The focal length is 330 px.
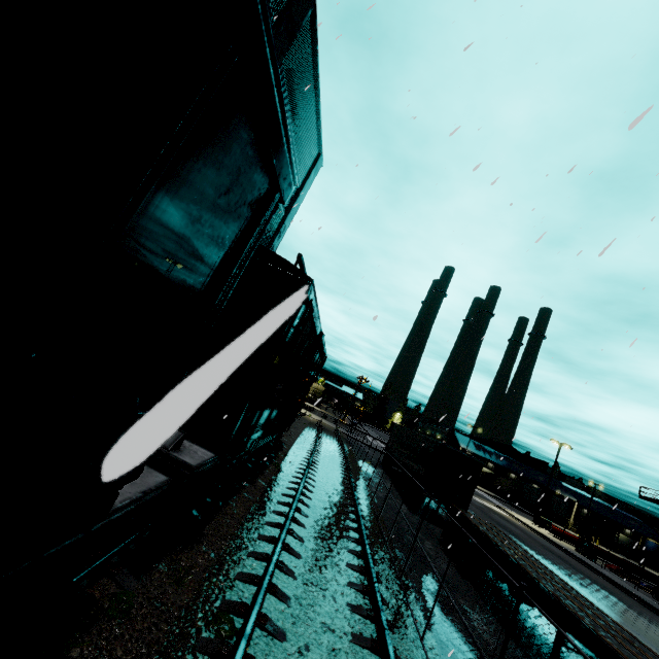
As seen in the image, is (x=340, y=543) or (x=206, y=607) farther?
(x=340, y=543)

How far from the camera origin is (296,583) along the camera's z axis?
582 cm

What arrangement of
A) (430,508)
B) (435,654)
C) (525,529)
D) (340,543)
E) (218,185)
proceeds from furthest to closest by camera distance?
(525,529) > (430,508) > (340,543) > (435,654) > (218,185)

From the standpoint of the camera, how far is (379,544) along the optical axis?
955 cm

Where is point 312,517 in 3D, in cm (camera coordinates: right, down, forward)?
(-47, 520, 911)

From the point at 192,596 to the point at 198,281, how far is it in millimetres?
4656

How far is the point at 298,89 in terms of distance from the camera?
13.3 m

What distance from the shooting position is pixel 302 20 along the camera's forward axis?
11.1 m

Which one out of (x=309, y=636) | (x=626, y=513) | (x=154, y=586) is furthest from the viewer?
(x=626, y=513)

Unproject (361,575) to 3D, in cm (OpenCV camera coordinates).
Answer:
(71, 539, 723)

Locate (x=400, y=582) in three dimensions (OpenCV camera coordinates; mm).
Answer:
(1680, 6021, 7848)

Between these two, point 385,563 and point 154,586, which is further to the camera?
point 385,563

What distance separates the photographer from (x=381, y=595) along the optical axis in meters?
6.59

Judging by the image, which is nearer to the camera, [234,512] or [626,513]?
[234,512]

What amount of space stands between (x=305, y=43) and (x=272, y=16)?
9.18 ft

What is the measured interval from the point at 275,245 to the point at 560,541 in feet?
137

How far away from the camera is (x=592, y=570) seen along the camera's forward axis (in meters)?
25.9

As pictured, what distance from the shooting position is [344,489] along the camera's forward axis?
44.7ft

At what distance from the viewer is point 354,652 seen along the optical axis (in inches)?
191

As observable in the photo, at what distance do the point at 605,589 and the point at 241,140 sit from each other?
3171 centimetres

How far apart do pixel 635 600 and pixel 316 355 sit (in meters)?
28.8

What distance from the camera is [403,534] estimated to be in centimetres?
1225

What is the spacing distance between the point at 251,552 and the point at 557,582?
372 inches
